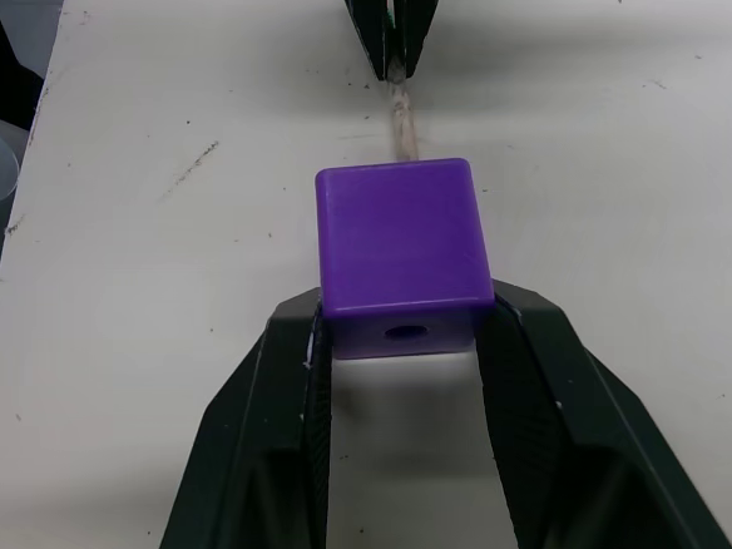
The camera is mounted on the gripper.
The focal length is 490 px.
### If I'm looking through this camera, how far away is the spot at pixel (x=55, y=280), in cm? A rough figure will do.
Its depth is about 11 centimetres.

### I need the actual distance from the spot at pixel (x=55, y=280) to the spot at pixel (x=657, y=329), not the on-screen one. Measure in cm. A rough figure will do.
Approximately 13 centimetres.

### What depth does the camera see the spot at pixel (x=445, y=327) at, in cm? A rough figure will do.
It's roughly 9 centimetres from the lens.

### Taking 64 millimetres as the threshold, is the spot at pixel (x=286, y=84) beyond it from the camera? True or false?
True

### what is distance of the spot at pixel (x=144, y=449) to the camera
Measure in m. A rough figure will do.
About 0.09 metres.

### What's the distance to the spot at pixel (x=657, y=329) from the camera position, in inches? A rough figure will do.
4 inches.

